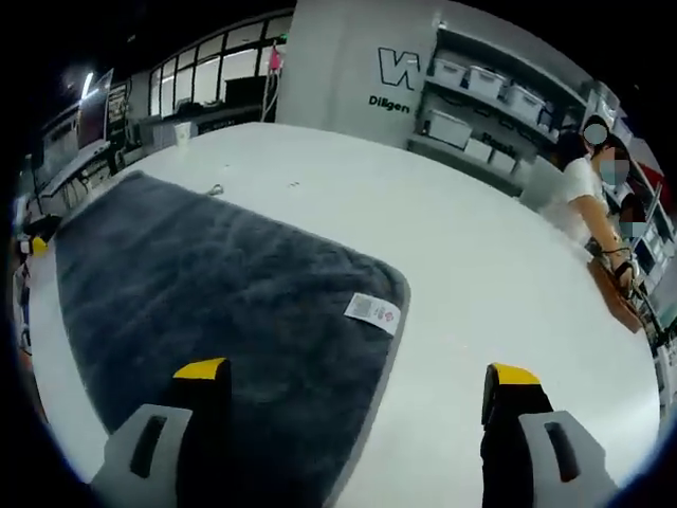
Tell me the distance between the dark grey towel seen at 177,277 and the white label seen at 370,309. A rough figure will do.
around 21 cm
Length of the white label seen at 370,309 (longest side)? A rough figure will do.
around 5 cm
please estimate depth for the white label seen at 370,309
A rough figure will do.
around 21 cm
